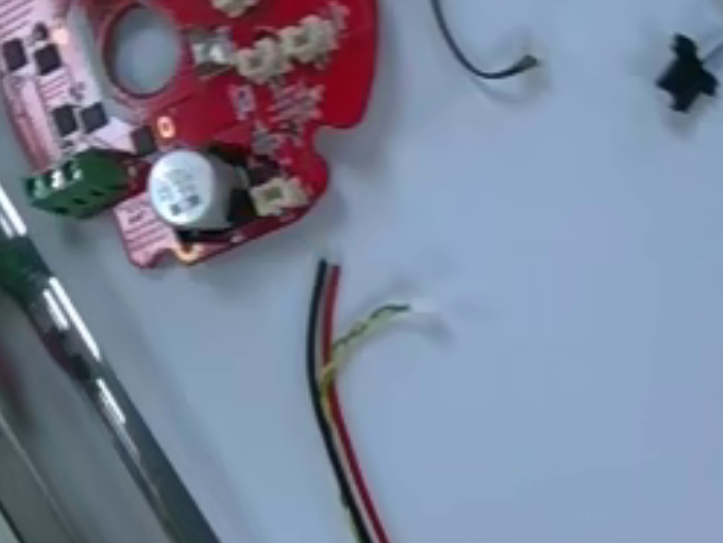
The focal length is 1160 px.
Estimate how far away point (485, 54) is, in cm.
23.9
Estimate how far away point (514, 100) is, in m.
0.239
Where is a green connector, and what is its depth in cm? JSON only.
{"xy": [86, 179], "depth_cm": 24.2}
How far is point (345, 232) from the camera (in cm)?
24.7
